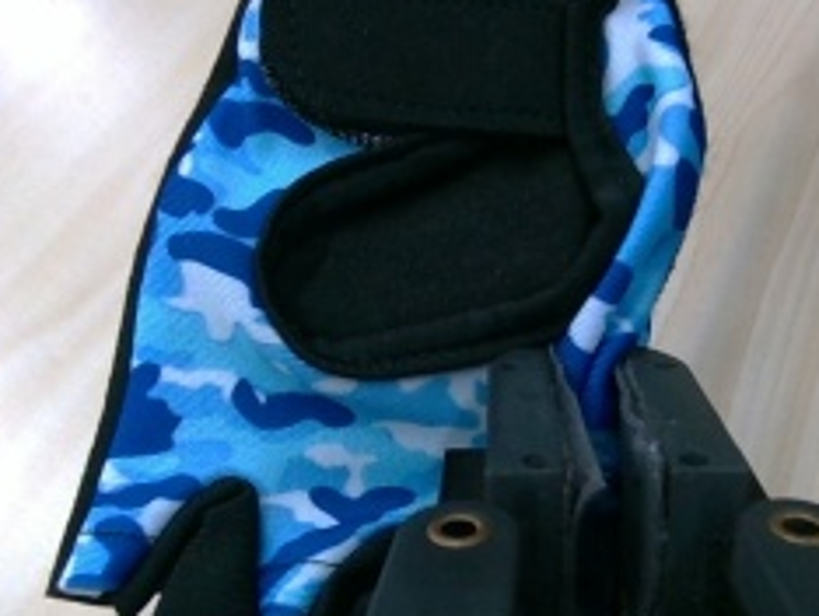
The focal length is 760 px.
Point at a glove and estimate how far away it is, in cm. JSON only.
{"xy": [421, 215], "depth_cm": 9.8}
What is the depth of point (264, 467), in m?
0.10
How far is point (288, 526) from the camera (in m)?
0.10
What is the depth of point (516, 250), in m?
0.10
